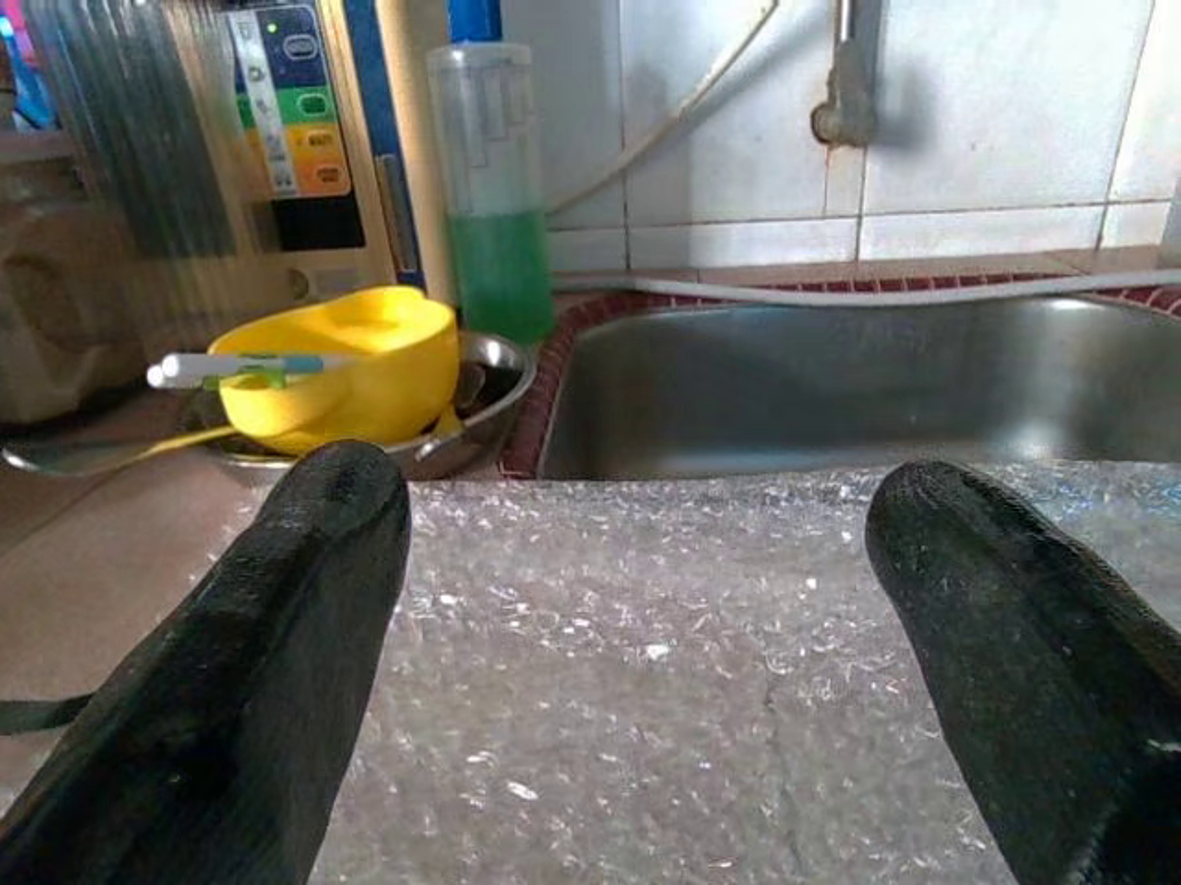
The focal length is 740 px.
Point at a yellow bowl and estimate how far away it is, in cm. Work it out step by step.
Location: (382, 397)
Edges: (224, 405), (459, 346)
Span in the image = √((459 - 224)² + (405 - 346)²) = 242 px
Physical span ≈ 10.2 cm
Distance from the camera = focal length · physical span / span in the image = 740 · 10.2 / 242 = 31.2 cm
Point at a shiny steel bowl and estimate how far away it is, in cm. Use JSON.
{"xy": [429, 456], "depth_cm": 30.3}
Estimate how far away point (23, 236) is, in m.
0.366
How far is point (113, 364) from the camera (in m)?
0.417
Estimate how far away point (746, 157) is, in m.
0.599
